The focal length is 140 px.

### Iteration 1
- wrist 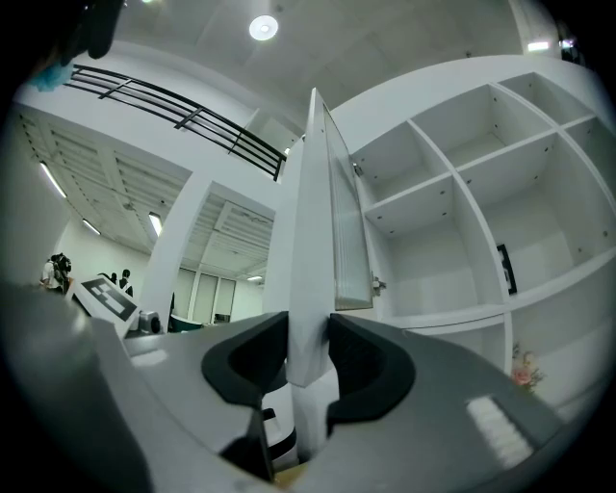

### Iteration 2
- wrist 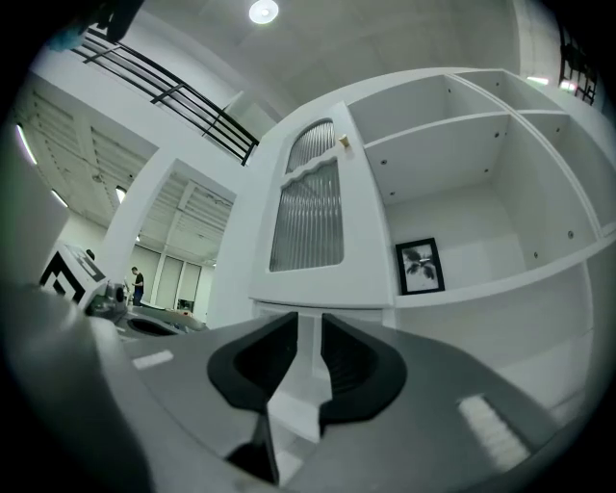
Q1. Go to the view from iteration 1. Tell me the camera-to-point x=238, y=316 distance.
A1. 5.52 m.

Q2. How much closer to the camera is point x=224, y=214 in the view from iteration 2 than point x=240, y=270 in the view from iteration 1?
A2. 2.42 m.

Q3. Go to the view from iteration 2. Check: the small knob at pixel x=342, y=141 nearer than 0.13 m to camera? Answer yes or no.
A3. No.

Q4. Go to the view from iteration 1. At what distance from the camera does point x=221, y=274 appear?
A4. 5.25 m.

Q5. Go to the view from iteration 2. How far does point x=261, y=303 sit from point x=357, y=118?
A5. 0.69 m.

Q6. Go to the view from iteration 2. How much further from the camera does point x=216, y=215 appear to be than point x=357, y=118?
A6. 1.81 m.

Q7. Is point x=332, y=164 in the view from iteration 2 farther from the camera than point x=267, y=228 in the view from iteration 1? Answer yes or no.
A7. No.

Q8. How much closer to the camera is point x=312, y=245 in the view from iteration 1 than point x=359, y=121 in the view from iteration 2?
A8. 0.33 m.

